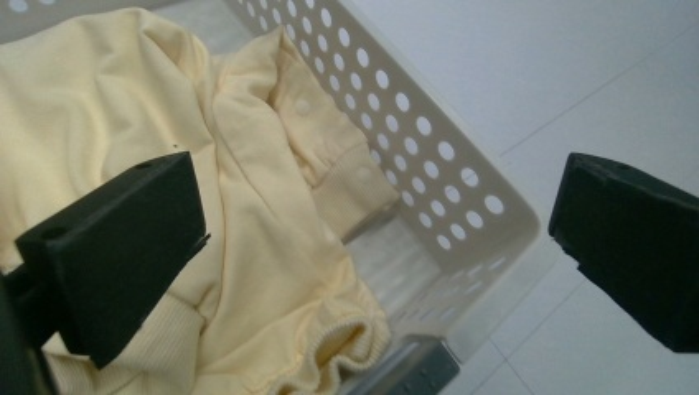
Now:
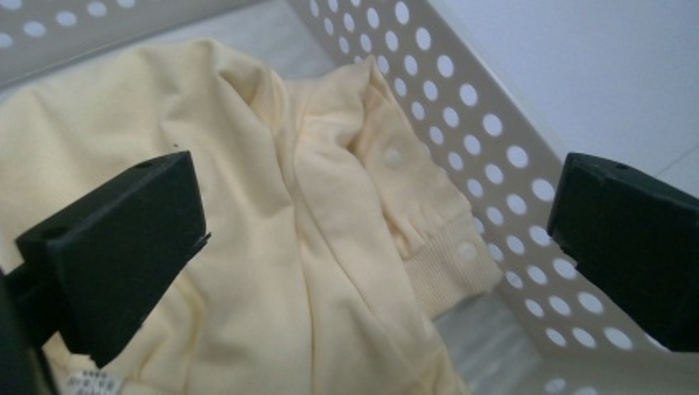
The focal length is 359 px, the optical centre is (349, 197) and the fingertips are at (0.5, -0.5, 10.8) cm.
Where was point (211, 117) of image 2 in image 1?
[142, 73]
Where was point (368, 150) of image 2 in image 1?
[282, 102]
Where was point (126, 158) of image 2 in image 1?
[65, 106]
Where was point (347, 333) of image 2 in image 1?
[253, 233]
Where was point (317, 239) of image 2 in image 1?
[232, 166]
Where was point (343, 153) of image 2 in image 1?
[256, 100]
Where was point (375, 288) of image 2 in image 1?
[278, 198]
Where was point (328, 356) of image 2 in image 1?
[237, 251]
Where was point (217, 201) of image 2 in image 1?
[143, 136]
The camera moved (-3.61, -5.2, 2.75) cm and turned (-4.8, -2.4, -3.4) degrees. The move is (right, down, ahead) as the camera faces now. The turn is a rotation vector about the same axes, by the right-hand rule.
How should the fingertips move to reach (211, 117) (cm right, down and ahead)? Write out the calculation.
Match in image 1: (142, 73)
Lens distortion: small
Corrected for the turn = (142, 73) rotated by (4.8, 2.4, 3.4) degrees = (164, 30)
Disparity in y = 30 − 117 = -87 px
Pixels from centre = 30 − 197 = -167 px
Depth = (focal length × move down − pixels from centre × move ahead) / disparity = (359 × (-5.2) − (-167) × 2.75) / (-87) = (-1866.8 − (-459.25)) / (-87) = -1407.55 / (-87) = 16.2 cm
Right of the camera = (x − centre x) × depth / focal length = (211 − 349) × 16.2 / 359 = -6.2 cm
Down from the camera = (y − centre y) × depth / focal length = (117 − 197) × 16.2 / 359 = -3.6 cm
From the fingertips = (right, down, depth) − fingertips = (-6.2, -3.6, 16.2) − (0.5, -0.5, 10.8) = (-6.7, -3.1, 5.4) cm
Between the fingers? no
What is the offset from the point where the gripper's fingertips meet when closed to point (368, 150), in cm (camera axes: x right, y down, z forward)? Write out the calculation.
Match in image 1: (282, 102)
Lens distortion: small
Corrected for the turn = (282, 102) rotated by (4.8, 2.4, 3.4) degrees = (303, 66)
Disparity in y = 66 − 150 = -84 px
Pixels from centre = 66 − 197 = -131 px
Depth = (focal length × move down − pixels from centre × move ahead) / disparity = (359 × (-5.2) − (-131) × 2.75) / (-84) = (-1866.8 − (-360.25)) / (-84) = -1506.55 / (-84) = 17.9 cm
Right of the camera = (x − centre x) × depth / focal length = (368 − 349) × 17.9 / 359 = 0.9 cm
Down from the camera = (y − centre y) × depth / focal length = (150 − 197) × 17.9 / 359 = -2.3 cm
From the fingertips = (right, down, depth) − fingertips = (0.9, -2.3, 17.9) − (0.5, -0.5, 10.8) = (0.4, -1.8, 7.1) cm
Between the fingers? no
